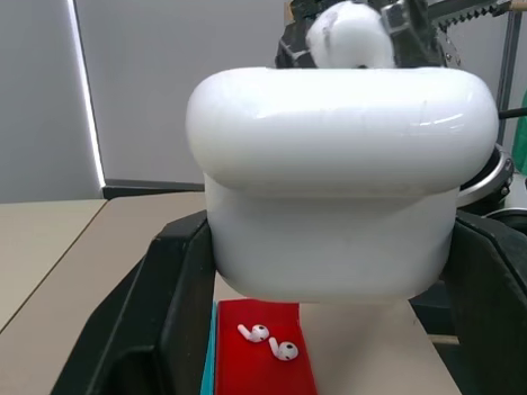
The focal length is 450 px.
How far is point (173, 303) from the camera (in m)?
0.066
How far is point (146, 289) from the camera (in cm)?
6.9
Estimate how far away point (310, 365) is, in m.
0.328
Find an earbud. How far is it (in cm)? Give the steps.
Location: (285, 351)
Edge pixels: (271, 347), (298, 354)
Size in the image = sqrt((298 - 271)^2 + (354 - 347)^2) = 28 px
Physical size: about 2.2 cm
Distance = focal length * physical size / size in the image = 450 * 2.2 / 28 = 35.4 cm
